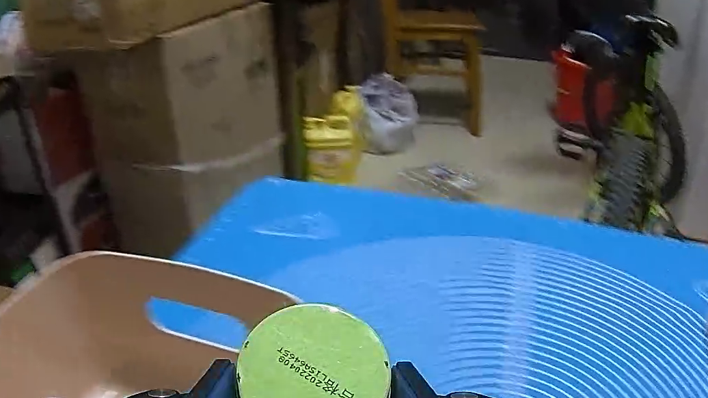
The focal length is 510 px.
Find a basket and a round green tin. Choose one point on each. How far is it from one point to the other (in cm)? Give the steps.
Basket: at (59, 318), depth ≈ 32.2 cm
Round green tin: at (314, 379), depth ≈ 12.3 cm
Gap in the image plane ≈ 17.7 cm
Depth gap = 32.2 − 12.3 = 19.9 cm
Total distance = √(gap in the image plane² + depth gap²) = √(17.7² + 19.9²) = 26.6 cm
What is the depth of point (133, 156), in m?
0.95
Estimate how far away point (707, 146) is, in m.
1.05
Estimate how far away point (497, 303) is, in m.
0.43
